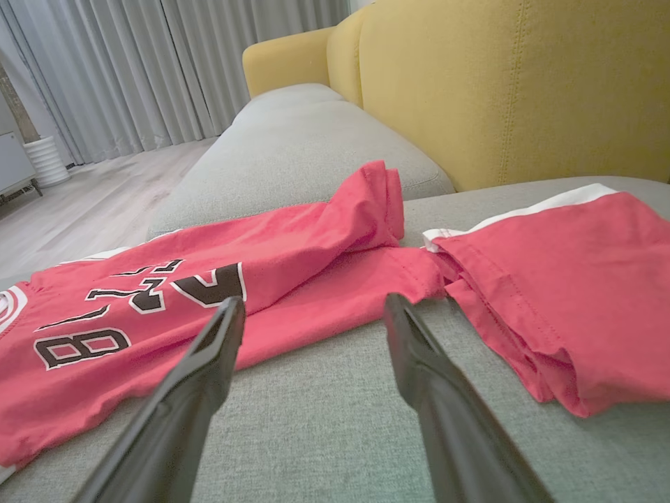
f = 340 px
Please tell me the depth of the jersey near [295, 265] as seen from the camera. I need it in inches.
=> 9.4 inches, roughly.
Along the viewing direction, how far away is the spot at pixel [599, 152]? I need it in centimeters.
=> Maybe 51.0 centimeters.
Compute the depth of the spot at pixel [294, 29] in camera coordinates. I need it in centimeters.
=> Depth: 315.5 centimeters.
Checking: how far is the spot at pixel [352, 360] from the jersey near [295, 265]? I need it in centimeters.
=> Estimated: 7.9 centimeters.
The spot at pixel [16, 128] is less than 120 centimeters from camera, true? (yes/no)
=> no
